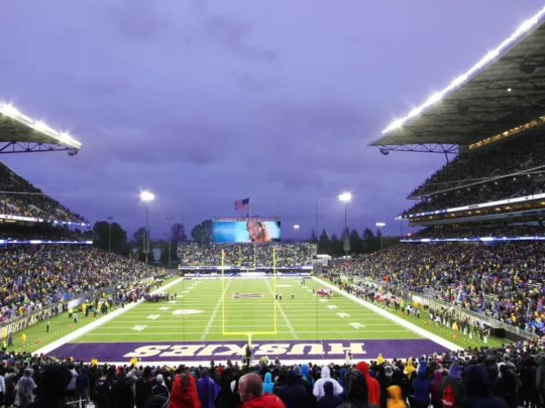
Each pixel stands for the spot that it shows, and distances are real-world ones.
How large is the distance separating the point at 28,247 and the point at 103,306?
14.1 m

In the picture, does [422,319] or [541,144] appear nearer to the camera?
[422,319]

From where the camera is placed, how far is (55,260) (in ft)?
137

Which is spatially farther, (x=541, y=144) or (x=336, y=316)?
(x=541, y=144)

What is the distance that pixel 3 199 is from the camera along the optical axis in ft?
130

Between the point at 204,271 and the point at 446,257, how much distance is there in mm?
38450

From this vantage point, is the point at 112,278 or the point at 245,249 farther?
the point at 245,249

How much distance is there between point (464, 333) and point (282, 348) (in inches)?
403

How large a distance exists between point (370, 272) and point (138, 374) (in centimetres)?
4716

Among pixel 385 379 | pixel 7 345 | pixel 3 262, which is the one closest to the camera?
pixel 385 379

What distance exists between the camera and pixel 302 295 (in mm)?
43886

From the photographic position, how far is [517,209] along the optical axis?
40.1 m

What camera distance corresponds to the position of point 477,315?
26451 mm

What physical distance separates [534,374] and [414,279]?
112 ft

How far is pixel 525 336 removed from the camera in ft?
71.3

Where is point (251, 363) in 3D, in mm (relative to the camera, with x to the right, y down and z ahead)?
(-715, 5427, 16309)

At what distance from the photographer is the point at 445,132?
49.6m

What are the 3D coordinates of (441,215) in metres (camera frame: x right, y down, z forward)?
(18.58, 1.24, 54.23)

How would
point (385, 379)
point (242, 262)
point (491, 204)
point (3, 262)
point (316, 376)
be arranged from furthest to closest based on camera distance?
point (242, 262)
point (491, 204)
point (3, 262)
point (316, 376)
point (385, 379)

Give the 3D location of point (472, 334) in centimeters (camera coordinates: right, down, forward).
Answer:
(1007, 663, 2483)

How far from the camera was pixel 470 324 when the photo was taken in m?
26.6

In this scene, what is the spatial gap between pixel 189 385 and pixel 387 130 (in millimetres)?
46826

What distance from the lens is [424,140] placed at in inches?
2089
